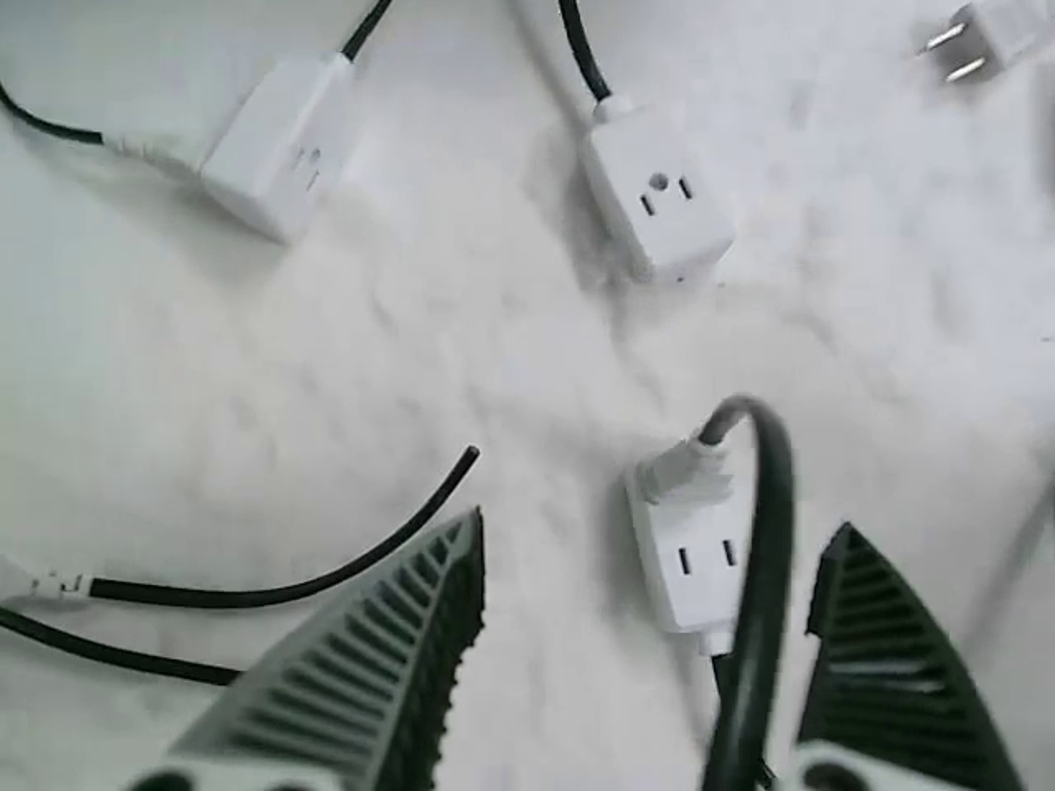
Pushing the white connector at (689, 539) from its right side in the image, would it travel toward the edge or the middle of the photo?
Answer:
the middle
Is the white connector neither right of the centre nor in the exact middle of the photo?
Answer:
no
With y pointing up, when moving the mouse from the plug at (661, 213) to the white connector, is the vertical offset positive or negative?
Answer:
negative
